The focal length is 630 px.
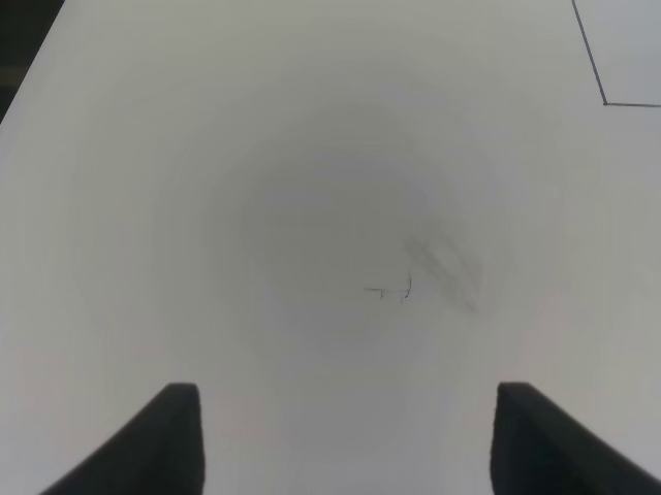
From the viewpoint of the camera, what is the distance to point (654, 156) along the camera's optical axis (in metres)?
0.452

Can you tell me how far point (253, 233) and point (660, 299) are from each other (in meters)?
0.260

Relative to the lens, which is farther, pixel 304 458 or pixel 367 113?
pixel 367 113

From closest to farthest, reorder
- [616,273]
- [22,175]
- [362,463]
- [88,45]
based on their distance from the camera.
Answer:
[362,463]
[616,273]
[22,175]
[88,45]

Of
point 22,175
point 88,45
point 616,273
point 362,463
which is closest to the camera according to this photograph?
point 362,463

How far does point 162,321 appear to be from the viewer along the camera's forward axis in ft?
1.275

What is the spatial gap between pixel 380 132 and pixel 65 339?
0.260m

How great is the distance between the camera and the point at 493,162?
0.453 meters

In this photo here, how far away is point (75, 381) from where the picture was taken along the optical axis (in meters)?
0.368

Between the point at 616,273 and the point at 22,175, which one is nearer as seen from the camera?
the point at 616,273

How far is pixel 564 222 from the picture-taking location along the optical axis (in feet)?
1.387

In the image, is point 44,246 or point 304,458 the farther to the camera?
point 44,246

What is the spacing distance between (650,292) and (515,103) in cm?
17.5

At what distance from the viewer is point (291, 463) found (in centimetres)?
34.0

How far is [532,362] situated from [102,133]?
0.345 metres

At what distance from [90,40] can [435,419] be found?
1.380 ft

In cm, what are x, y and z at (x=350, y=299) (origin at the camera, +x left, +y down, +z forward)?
(-1.3, 3.5, 39.4)

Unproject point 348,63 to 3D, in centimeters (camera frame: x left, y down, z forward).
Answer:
(-1.6, -14.8, 51.6)

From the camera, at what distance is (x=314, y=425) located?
35.1 cm

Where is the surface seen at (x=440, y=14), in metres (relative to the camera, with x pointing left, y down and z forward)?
(-0.096, -0.198, 0.547)

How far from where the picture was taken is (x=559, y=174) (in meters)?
0.445

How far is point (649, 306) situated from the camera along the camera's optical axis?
387 mm

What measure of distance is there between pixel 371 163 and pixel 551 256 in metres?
0.139
